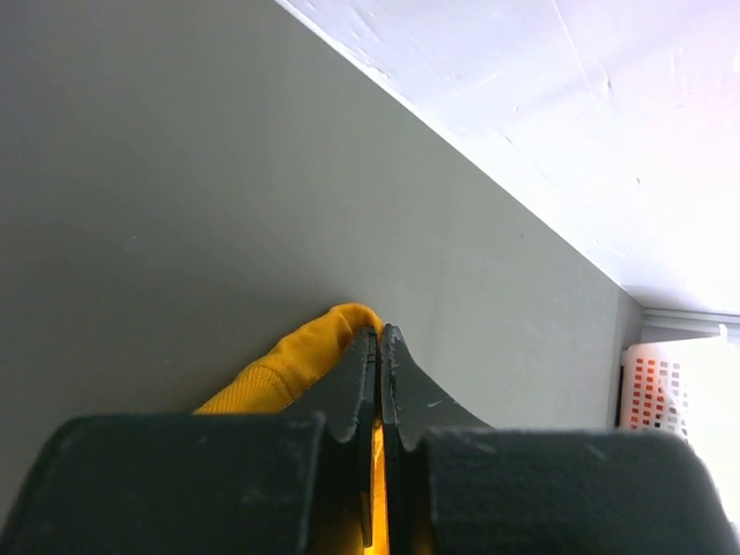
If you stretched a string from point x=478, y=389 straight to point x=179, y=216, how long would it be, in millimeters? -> 176 millimeters
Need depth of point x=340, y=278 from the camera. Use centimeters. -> 14 centimeters
